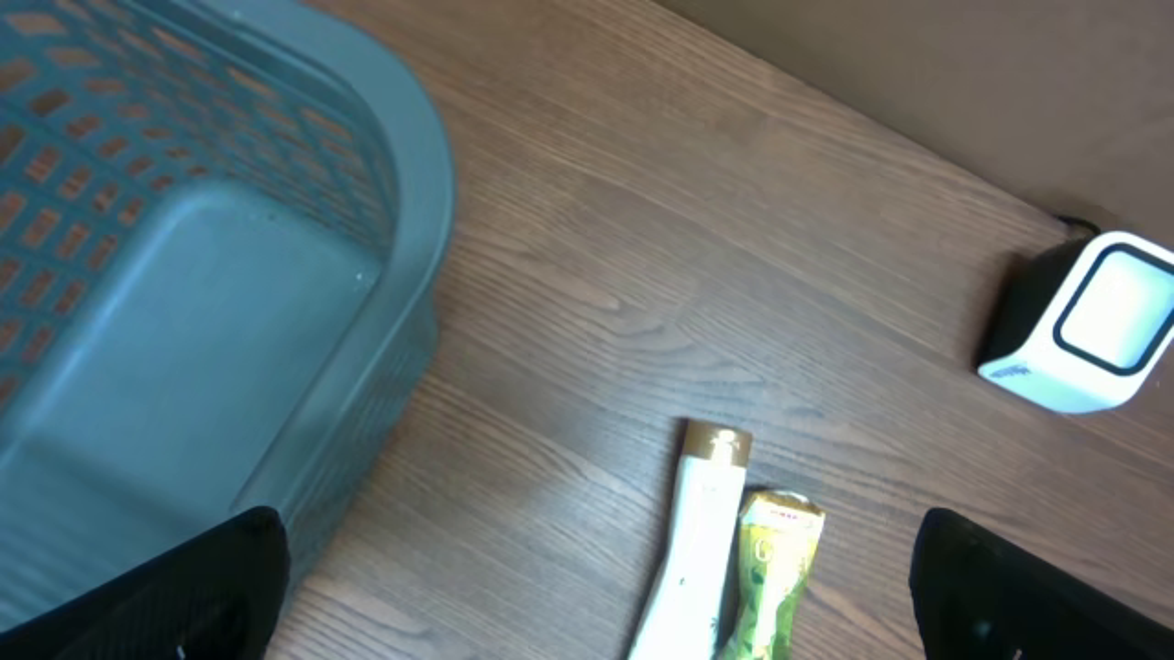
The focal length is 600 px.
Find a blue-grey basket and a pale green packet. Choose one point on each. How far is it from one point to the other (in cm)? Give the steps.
Blue-grey basket: at (254, 345), depth: about 43.9 cm
Pale green packet: at (780, 528), depth: about 41.7 cm
Difference across the image: about 40.4 cm
Depth difference = 43.9 - 41.7 = 2.2 cm
Straight-line distance = sqrt(difference across the image^2 + depth difference^2) = sqrt(40.4^2 + 2.2^2) = 40.5 cm
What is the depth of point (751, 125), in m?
0.508
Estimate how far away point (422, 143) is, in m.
0.199
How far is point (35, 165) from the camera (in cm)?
33.8
